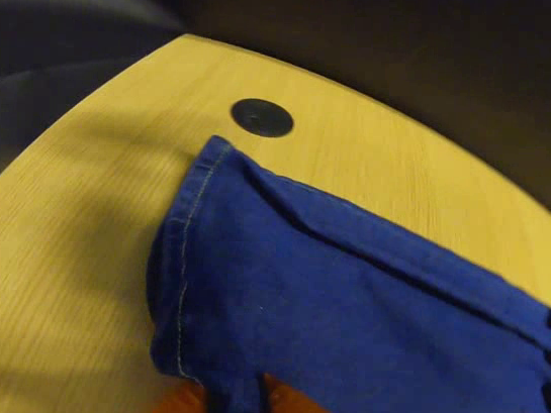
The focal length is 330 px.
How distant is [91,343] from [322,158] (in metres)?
0.22

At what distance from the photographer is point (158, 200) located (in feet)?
0.62

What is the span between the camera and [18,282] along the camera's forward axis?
13.2cm

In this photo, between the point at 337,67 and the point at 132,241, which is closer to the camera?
the point at 132,241

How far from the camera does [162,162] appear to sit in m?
0.21

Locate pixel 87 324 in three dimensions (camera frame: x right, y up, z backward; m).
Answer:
(-0.095, -0.067, -0.134)

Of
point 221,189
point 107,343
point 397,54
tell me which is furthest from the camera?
point 397,54

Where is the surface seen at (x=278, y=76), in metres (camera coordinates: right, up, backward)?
(0.006, 0.154, -0.312)

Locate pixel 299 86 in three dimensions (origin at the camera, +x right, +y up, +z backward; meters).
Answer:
(0.027, 0.141, -0.312)

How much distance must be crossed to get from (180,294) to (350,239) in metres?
0.11

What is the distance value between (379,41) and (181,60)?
19.5 centimetres

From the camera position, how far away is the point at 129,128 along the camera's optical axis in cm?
21.6

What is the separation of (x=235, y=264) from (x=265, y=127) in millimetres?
140

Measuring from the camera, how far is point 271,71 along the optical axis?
1.030 ft

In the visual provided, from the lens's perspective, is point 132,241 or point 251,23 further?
point 251,23

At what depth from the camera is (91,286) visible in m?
0.15

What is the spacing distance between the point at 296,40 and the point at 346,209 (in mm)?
217

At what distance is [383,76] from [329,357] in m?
0.30

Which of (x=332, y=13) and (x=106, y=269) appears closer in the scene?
(x=106, y=269)

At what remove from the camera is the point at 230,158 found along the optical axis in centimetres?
21.0

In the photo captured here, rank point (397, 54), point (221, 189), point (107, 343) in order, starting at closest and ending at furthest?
1. point (107, 343)
2. point (221, 189)
3. point (397, 54)

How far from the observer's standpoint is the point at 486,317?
0.643ft

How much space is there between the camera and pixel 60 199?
168mm
